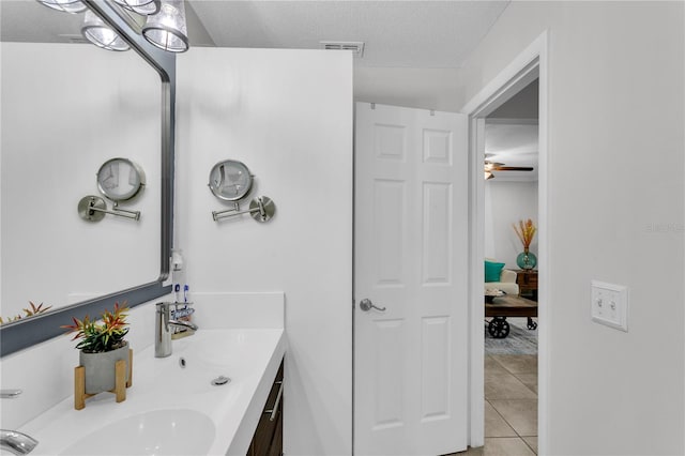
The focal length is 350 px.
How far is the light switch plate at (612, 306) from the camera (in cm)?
110.9
